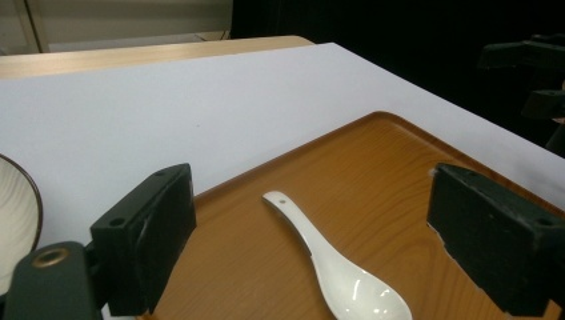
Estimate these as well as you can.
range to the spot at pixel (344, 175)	11 in
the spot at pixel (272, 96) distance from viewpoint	15 in
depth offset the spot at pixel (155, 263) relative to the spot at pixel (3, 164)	-4 in
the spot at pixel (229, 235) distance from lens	8 in
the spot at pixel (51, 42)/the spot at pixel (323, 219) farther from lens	the spot at pixel (51, 42)
